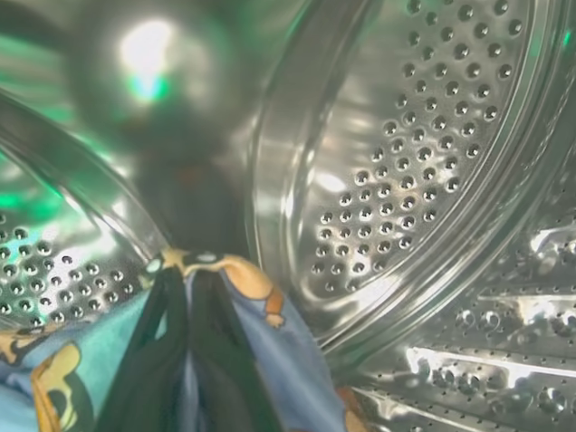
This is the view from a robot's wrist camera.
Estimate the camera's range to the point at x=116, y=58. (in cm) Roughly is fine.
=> 24 centimetres.
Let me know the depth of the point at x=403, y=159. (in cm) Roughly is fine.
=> 31 centimetres.
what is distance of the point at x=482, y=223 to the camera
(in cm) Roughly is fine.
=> 33 centimetres.
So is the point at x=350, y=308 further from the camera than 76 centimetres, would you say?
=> No.
